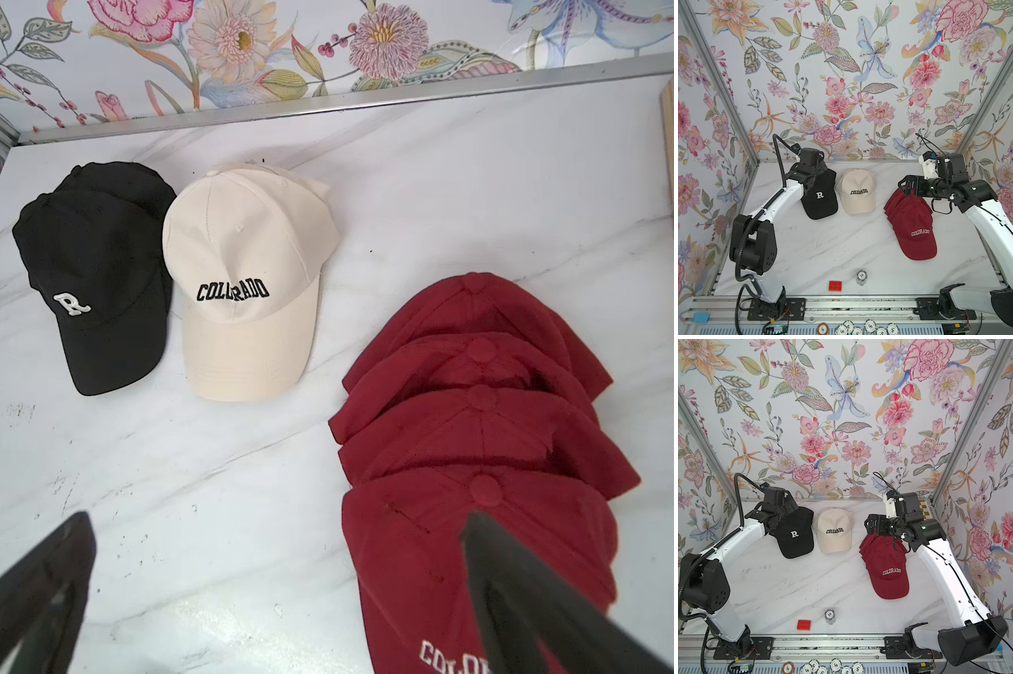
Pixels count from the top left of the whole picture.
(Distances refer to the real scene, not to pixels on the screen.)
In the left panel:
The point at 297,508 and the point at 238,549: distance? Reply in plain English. My estimate is 7.2 cm.
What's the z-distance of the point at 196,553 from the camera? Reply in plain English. The depth is 37.6 cm.
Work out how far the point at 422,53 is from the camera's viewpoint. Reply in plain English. The depth is 46.5 cm.
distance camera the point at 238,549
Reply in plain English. It's 37.1 cm away.
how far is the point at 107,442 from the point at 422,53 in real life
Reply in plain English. Best guess: 58.2 cm.
